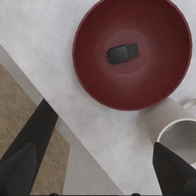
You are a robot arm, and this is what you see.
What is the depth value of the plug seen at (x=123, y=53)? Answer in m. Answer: approximately 0.328 m
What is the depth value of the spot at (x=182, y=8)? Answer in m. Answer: approximately 0.331 m
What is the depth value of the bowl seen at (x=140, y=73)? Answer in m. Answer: approximately 0.351 m
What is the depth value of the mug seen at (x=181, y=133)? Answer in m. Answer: approximately 0.352 m
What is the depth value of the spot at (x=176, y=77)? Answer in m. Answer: approximately 0.317 m
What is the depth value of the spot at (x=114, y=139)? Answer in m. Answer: approximately 0.389 m
